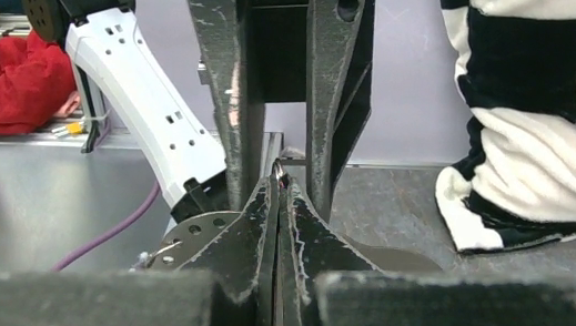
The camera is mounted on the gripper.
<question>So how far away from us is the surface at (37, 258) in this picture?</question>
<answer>About 55.7 cm.</answer>
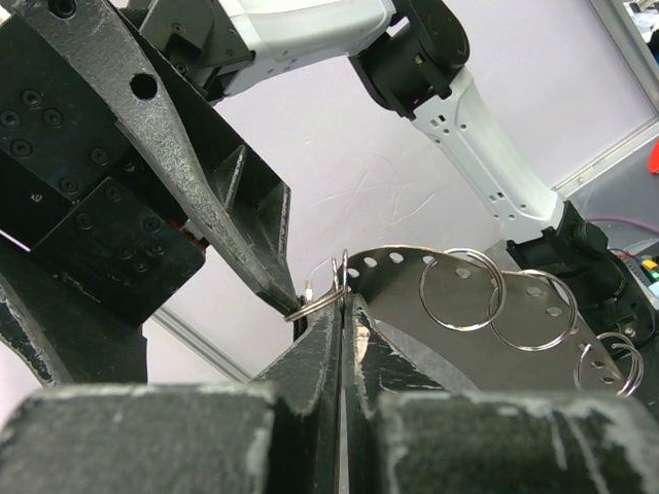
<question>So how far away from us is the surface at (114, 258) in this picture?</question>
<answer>About 17.4 cm.</answer>
